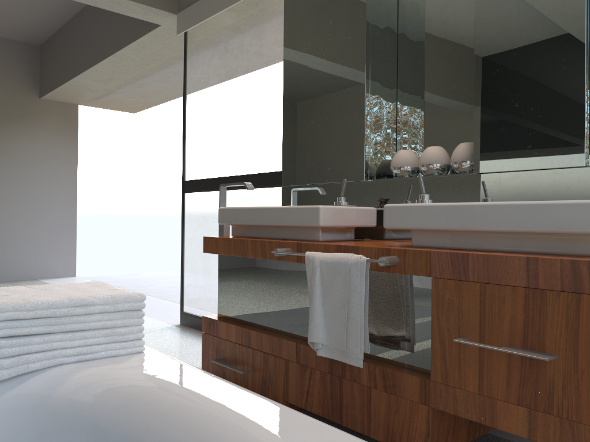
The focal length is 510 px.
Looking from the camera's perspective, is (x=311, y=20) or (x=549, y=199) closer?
(x=549, y=199)

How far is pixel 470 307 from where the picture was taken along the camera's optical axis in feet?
4.83

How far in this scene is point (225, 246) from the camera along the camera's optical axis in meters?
2.43

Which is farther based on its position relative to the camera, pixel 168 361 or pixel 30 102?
pixel 30 102

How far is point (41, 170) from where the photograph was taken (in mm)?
6580

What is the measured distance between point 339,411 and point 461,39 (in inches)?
65.0

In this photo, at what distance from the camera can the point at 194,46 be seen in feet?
31.1

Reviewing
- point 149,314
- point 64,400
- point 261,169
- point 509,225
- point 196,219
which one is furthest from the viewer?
point 196,219

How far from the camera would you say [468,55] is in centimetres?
224

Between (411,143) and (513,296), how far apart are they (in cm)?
122

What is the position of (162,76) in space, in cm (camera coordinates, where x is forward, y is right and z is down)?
(544, -141, -149)

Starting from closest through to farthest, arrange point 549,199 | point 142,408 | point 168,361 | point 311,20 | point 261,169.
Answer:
point 142,408
point 168,361
point 549,199
point 311,20
point 261,169

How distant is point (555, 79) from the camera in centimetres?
173

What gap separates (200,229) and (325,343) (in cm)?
458

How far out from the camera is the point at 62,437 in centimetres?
88

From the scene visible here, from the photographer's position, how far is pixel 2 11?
548 centimetres

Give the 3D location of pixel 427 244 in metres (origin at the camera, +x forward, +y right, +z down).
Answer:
(1.71, 0.44, 0.10)

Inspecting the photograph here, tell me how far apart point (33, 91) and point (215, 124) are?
97.3 inches

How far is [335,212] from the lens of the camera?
2087 mm

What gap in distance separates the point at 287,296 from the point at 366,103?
3.17 feet

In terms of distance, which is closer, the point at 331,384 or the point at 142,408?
the point at 142,408

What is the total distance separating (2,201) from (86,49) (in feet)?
7.68

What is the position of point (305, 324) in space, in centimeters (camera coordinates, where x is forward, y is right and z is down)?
(207, 4, 44)
